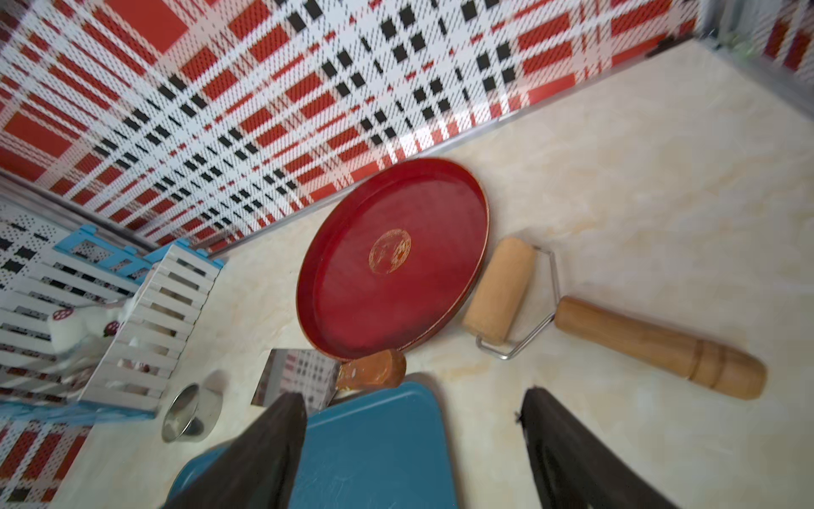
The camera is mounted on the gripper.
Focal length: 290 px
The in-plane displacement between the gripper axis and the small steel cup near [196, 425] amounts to 29.1 centimeters to the left and 28.4 centimeters down.
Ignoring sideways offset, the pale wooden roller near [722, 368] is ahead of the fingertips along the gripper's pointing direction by 6.5 centimeters.
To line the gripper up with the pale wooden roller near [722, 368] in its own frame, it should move 19.1 centimeters to the right and 5.0 centimeters down.
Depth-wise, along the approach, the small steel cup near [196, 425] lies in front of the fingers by 18.3 centimeters.
